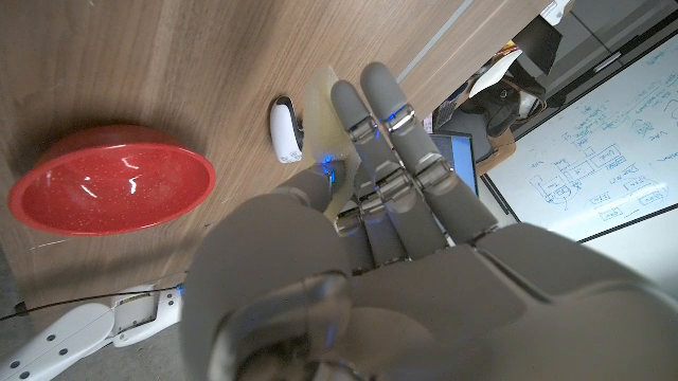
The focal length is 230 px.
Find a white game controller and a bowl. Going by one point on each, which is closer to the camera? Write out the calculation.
White game controller: pixel (286, 131), depth ≈ 32.9 cm
Bowl: pixel (119, 179), depth ≈ 29.1 cm
Compare the depths: 29.1 < 32.9
Answer: bowl
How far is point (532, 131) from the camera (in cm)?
168.6
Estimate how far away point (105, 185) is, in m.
0.283
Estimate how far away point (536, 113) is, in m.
1.449
